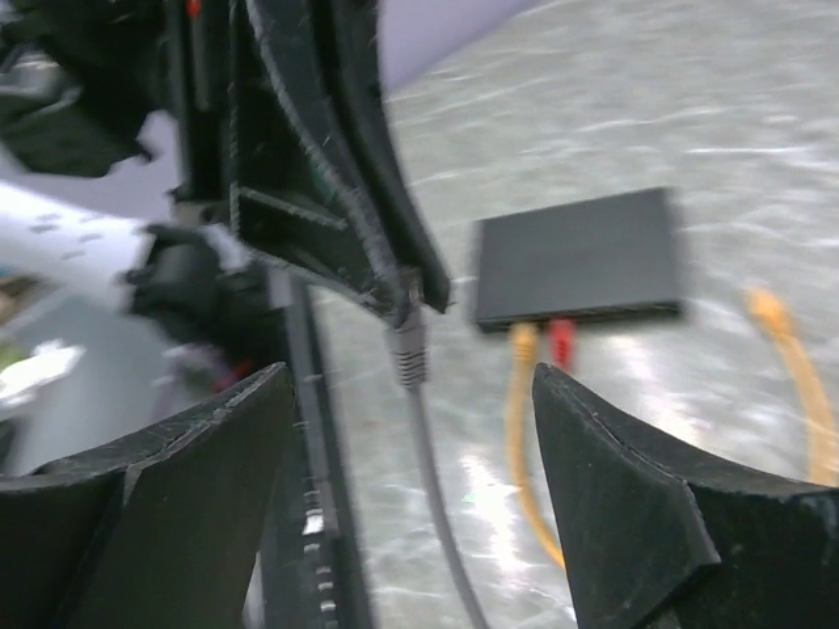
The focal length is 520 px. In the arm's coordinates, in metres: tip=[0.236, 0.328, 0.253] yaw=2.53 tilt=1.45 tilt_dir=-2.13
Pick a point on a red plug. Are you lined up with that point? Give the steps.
Red plug: pixel (560, 330)
Where the gripper would land if lowered vertically: (579, 520)
Gap right in the picture ≈ 0.009 m (measured parallel to the ground, though from here the point appears left of the landing spot)
Gap up in the picture ≈ 0.128 m
Picture right, in the arm's axes = (cos(yaw), sin(yaw)) = (cos(2.53), sin(2.53)) = (-0.819, 0.574)
Picture up, in the arm's axes = (-sin(yaw), cos(yaw)) = (-0.574, -0.819)
Move = gap right × picture right + gap up × picture up = 0.009 × (-0.819, 0.574) + 0.128 × (-0.574, -0.819) = (-0.081, -0.100) m
Goal = tip + move = (0.236, 0.328) + (-0.081, -0.100) = (0.155, 0.228) m
Length of the move = √((-0.081)² + (-0.100)²) = 0.129 m
Lined up (within 0.02 m)? 0.129 ≥ 0.02, so no
